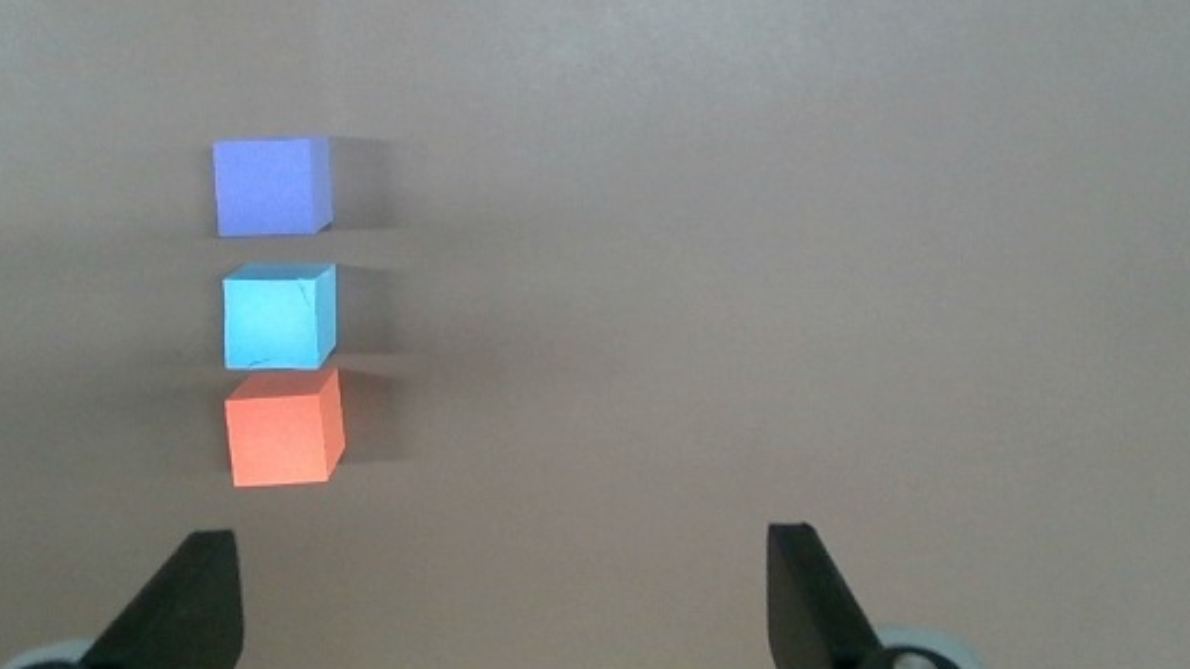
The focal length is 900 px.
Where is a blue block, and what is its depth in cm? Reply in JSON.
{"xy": [272, 184], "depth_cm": 56.4}
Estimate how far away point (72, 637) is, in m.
0.67
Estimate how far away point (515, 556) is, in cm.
67.3
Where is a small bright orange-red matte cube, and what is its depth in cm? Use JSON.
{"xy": [288, 438], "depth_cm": 59.0}
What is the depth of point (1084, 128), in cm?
64.0
